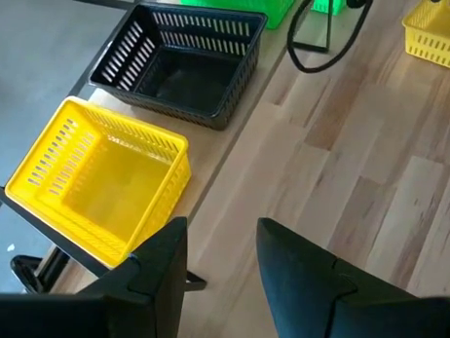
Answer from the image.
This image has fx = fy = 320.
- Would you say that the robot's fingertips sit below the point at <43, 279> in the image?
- No
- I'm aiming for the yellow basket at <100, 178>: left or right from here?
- Left
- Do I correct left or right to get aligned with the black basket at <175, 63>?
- Left
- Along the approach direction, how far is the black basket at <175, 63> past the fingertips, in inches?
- 12.3 inches
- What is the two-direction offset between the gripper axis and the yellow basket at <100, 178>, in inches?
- Left: 4.7 inches / down: 2.5 inches
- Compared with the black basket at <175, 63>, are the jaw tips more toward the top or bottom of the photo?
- Bottom
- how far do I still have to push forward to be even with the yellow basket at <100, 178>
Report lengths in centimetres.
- 22.9 centimetres
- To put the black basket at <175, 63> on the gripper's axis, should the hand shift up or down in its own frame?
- Up
